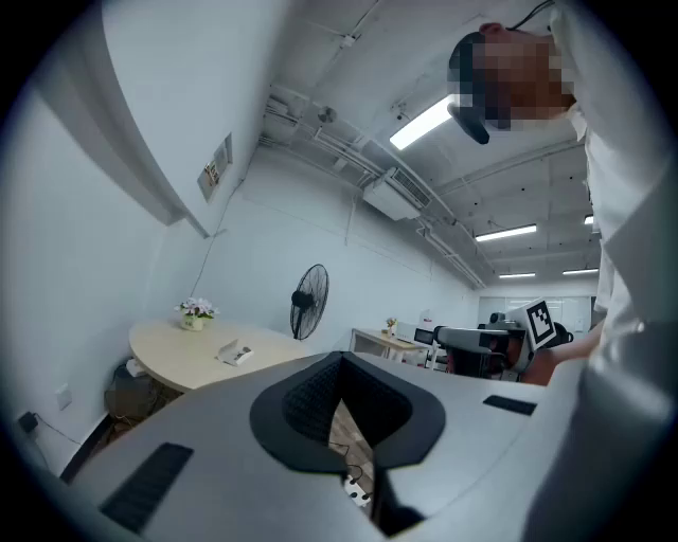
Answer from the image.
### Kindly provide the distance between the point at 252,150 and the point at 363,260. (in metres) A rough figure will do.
About 2.42 m.

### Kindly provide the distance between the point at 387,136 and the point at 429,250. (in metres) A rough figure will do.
About 2.94 m.

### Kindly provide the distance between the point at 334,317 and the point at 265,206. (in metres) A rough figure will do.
About 1.88 m.

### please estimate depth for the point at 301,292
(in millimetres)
About 1612 mm.

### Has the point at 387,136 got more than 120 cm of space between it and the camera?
Yes.

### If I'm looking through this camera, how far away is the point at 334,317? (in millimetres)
About 2386 mm.

